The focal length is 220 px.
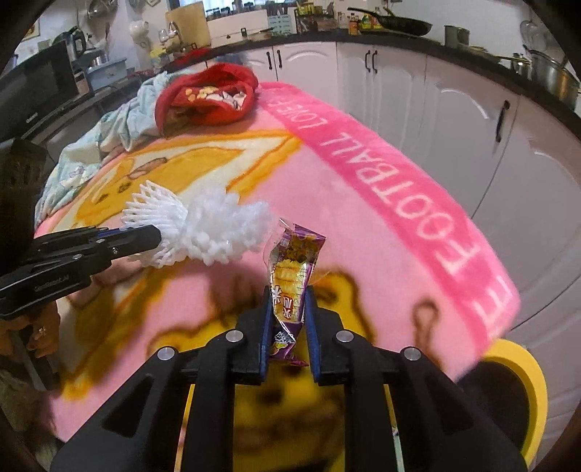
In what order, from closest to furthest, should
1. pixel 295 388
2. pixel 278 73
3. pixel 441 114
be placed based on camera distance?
1. pixel 295 388
2. pixel 441 114
3. pixel 278 73

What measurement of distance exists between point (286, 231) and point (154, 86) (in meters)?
0.545

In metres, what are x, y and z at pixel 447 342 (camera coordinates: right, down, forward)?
(0.106, 0.069, 0.108)

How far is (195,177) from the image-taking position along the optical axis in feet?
0.849

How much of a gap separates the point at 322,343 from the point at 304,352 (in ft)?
0.177

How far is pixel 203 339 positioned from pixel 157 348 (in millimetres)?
41

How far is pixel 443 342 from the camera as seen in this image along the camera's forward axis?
0.358ft

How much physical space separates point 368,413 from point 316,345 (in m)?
0.034

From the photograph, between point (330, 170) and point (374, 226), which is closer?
point (374, 226)

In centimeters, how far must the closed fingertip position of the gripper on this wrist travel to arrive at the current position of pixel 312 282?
2.9

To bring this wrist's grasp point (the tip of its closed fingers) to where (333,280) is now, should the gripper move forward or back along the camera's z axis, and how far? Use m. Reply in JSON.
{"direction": "forward", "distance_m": 0.023}

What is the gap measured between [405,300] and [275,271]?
93 mm

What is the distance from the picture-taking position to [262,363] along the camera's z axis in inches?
2.68

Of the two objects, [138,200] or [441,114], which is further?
[441,114]

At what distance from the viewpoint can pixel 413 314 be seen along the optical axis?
126 mm

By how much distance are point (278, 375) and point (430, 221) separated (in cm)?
17.8

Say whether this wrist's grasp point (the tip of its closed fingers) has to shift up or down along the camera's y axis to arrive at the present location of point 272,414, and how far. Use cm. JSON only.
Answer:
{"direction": "down", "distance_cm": 6.4}

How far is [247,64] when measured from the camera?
1.033 meters

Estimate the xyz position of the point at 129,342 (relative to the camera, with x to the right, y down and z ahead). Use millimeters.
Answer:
(-128, 84, 131)

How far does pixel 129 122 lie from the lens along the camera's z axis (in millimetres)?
350

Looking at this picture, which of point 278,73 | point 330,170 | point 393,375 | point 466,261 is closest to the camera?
point 393,375

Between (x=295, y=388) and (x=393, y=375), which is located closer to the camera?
(x=393, y=375)

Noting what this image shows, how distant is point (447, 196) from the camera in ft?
0.629

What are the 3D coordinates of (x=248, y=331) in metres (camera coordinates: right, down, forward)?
(-0.016, 0.038, 0.084)

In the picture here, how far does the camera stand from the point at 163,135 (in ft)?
1.301

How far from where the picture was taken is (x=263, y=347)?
76 mm

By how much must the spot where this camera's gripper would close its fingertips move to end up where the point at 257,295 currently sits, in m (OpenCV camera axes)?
(-0.023, 0.003, 0.022)
